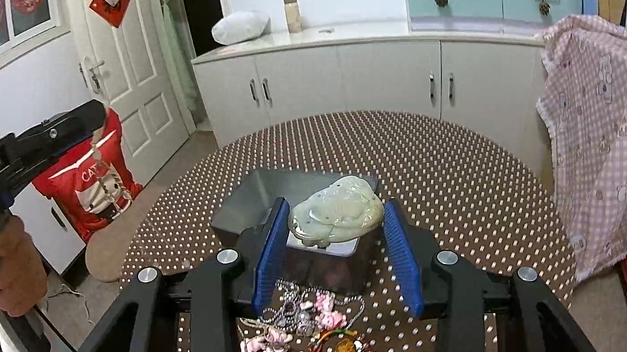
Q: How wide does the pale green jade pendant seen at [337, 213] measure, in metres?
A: approximately 0.027 m
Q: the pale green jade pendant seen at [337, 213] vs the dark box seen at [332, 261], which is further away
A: the dark box
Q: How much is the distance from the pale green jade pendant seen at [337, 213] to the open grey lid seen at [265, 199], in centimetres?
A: approximately 15.6 cm
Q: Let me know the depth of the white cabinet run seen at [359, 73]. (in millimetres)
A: approximately 1008 mm
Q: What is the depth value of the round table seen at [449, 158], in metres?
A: approximately 0.374 m
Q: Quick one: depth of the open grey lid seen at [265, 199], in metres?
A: approximately 0.255 m
